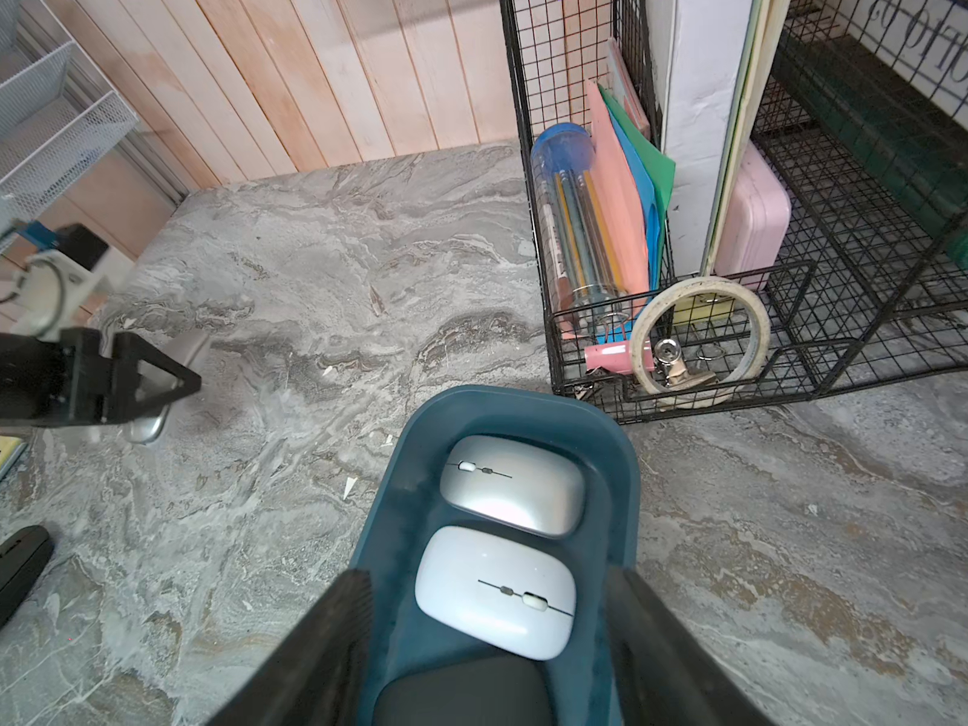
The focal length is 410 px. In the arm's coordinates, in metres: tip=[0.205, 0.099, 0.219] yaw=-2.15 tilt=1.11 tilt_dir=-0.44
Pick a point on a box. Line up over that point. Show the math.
Box: at (517, 402)
Where the gripper would land: (580, 642)
Gap right in the picture: about -0.024 m
Gap up in the picture: about 0.133 m
Picture right, in the arm's axes = (cos(yaw), sin(yaw)) = (cos(-2.15), sin(-2.15)) = (-0.547, -0.837)
Picture up, in the arm's axes = (-sin(yaw), cos(yaw)) = (0.837, -0.547)
Move = gap right * picture right + gap up * picture up = -0.024 * (-0.547, -0.837) + 0.133 * (0.837, -0.547) = (0.124, -0.053) m
Target = tip + move = (0.205, 0.099) + (0.124, -0.053) = (0.329, 0.046) m
Distance to move = sqrt(0.124^2 + (-0.053)^2) = 0.135 m
Lined up to begin with (within 0.02 m)? 0.135 >= 0.02, so no
